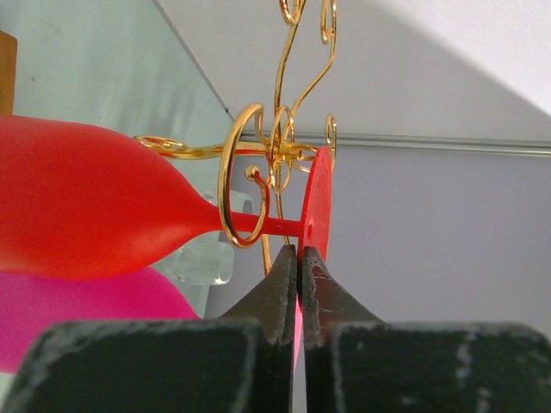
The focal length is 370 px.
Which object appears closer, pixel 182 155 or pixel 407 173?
pixel 182 155

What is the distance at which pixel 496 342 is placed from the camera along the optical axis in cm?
3.1

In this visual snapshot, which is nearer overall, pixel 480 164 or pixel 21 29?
pixel 21 29

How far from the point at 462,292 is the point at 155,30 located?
0.85m

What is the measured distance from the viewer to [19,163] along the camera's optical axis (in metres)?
0.12

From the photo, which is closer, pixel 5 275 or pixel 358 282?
pixel 5 275

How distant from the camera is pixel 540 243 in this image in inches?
32.78

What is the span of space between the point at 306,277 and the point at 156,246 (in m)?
0.05

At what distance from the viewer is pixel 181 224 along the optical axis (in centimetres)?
12.9

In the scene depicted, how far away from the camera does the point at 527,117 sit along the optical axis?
791 millimetres

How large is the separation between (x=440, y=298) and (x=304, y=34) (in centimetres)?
66.1

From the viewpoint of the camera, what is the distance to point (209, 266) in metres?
0.54

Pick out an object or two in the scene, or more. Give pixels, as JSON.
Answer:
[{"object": "gold curl", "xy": [242, 185]}]

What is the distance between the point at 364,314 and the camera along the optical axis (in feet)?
0.26

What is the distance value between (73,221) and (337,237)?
87.7cm

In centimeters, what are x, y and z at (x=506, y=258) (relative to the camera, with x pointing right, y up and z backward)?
(55.8, -12.6, -84.3)

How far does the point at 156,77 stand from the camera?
0.65 metres

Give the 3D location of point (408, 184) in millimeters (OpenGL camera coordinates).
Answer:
(354, 58, -955)
